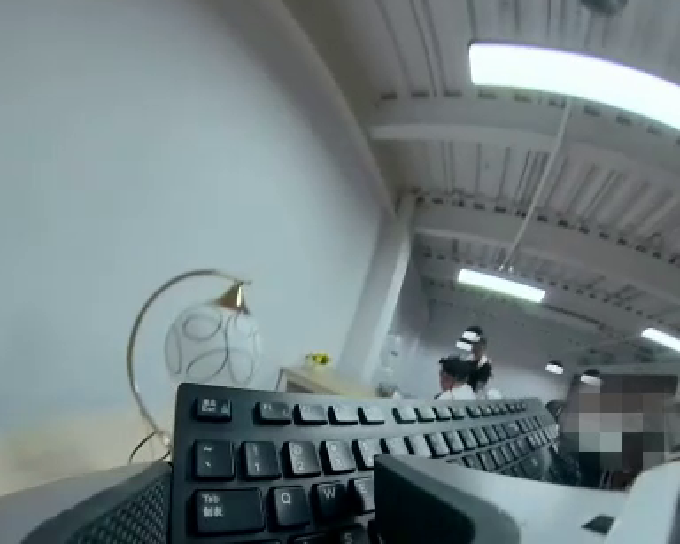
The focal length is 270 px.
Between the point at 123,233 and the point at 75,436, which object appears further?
the point at 123,233

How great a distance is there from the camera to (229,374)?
0.28 metres

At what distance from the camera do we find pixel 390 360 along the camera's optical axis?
369.1 centimetres

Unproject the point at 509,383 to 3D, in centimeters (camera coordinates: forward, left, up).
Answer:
(530.2, -384.6, -226.2)

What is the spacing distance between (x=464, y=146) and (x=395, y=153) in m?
0.72

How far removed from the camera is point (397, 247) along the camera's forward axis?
3.32 meters

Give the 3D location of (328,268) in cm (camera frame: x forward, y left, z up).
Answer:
(225.4, 9.4, 3.2)

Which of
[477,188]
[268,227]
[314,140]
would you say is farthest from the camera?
[477,188]

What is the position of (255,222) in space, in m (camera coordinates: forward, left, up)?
(1.378, 0.434, 0.273)

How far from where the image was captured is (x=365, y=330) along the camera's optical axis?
10.183 ft

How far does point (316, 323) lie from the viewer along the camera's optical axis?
89.62 inches

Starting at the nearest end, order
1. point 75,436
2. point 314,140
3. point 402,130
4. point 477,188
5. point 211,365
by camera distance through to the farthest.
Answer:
point 211,365, point 75,436, point 314,140, point 402,130, point 477,188

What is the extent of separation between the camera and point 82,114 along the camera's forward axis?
555 mm

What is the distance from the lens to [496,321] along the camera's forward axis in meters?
5.86

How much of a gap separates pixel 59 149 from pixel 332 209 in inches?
68.61

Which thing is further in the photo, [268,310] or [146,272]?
[268,310]

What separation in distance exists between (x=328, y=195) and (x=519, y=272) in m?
4.23

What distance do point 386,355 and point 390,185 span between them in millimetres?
2244

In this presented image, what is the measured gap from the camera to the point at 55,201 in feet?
1.75

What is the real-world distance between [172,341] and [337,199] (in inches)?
77.60

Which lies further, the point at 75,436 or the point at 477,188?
the point at 477,188

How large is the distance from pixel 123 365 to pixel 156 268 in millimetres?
428

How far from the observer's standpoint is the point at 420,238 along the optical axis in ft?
16.16
